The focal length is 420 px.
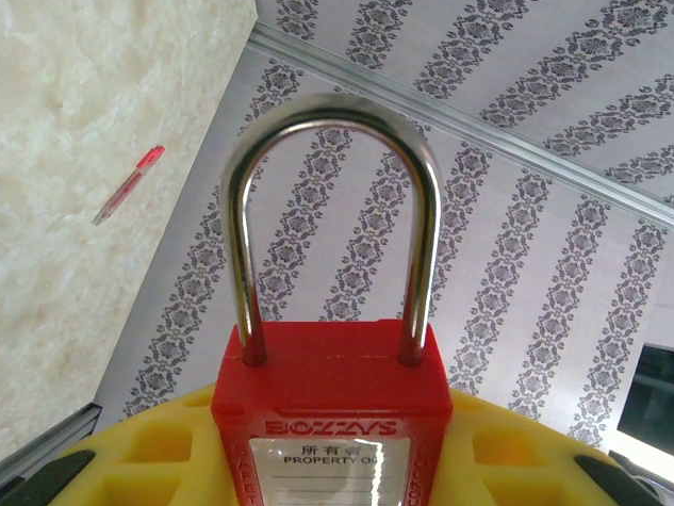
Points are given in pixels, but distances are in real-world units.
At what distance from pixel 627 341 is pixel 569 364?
134 millimetres

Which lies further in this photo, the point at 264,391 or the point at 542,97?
the point at 542,97

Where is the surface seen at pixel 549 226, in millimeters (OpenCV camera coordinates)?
(423, -53, 836)

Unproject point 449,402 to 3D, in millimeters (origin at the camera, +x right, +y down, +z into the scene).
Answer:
(18, 24, 68)

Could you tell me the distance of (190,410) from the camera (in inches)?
2.90

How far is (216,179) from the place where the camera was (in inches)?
29.99

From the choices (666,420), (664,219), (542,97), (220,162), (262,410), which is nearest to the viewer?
(262,410)

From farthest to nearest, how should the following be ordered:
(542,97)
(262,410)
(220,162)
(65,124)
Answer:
1. (220,162)
2. (542,97)
3. (65,124)
4. (262,410)

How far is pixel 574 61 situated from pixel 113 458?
0.692m

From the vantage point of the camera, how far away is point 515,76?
0.647 metres

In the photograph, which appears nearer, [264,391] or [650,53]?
[264,391]

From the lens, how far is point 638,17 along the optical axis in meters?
0.479

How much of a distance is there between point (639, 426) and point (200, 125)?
2.581m

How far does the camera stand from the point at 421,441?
0.229 ft

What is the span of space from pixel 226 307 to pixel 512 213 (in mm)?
579

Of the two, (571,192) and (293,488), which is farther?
(571,192)

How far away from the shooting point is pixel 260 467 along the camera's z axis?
0.239 feet

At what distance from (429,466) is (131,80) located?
1.482 feet

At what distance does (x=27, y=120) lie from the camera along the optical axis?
0.294 metres

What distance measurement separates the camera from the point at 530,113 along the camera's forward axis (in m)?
0.722

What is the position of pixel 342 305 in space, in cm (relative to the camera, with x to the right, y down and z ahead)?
(1.0, 9.7, 78.5)

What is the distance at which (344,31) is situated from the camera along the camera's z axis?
27.32 inches
